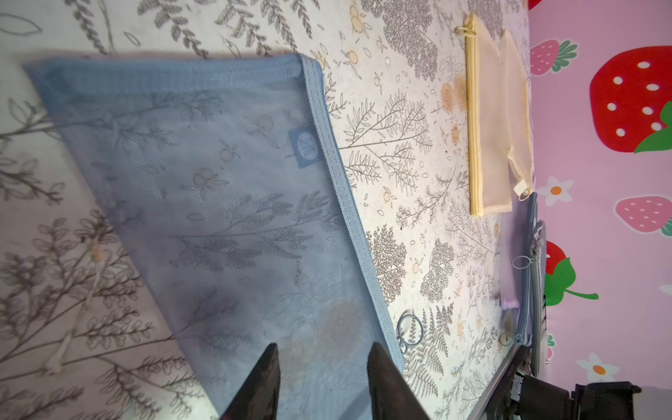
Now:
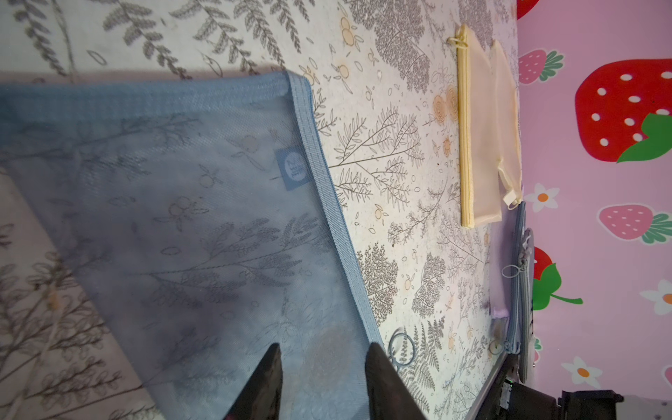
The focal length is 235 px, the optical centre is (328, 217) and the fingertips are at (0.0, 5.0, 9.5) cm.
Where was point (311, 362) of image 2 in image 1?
[323, 333]
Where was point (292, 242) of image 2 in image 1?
[304, 217]
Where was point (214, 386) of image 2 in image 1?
[234, 346]
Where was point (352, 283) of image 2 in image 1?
[362, 261]
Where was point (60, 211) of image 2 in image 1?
[102, 174]
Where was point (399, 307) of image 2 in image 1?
[407, 289]
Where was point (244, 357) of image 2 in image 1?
[260, 322]
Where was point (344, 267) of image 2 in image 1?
[354, 244]
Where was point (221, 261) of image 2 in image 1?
[239, 230]
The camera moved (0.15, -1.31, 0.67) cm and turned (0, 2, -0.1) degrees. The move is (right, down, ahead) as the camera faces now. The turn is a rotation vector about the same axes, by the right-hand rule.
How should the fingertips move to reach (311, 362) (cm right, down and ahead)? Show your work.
Same point in image 1: (323, 333)
Lens distortion: small
With the camera's turn undone = (323, 333) rotated by (0, -2, 0.1) degrees = (315, 333)
Shift in y = 333 - 362 = -29 px
Pixels from centre = 333 - 217 = 116 px
Depth = (focal length * move down - pixels from centre * move ahead) / shift = (235 * (-1.31) - 116 * 0.67) / (-29) = (-307.85 - 77.72) / (-29) = -385.57 / (-29) = 13.3 cm
Right of the camera: about -0.9 cm
Down from the camera: about 7.6 cm
From the fingertips = (right, down, depth) - fingertips = (-0.9, 7.6, 13.3) - (0.0, 5.0, 9.5) = (-0.9, 2.6, 3.8) cm
Between the fingers? no
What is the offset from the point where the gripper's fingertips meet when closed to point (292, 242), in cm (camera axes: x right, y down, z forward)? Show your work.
Same point in image 1: (304, 217)
Lens distortion: small
With the camera's turn undone = (304, 217) rotated by (0, -2, 0.1) degrees = (296, 217)
Shift in y = 217 - 242 = -25 px
Pixels from centre = 217 - 217 = 0 px
Depth = (focal length * move down - pixels from centre * move ahead) / shift = (235 * (-1.31) - 0 * 0.67) / (-25) = (-307.85 - 0) / (-25) = -307.85 / (-25) = 12.3 cm
Right of the camera = (x - centre x) * depth / focal length = (292 - 328) * 12.3 / 235 = -1.9 cm
Down from the camera = (y - centre y) * depth / focal length = (242 - 217) * 12.3 / 235 = 1.3 cm
From the fingertips = (right, down, depth) - fingertips = (-1.9, 1.3, 12.3) - (0.0, 5.0, 9.5) = (-1.9, -3.7, 2.8) cm
Between the fingers? no
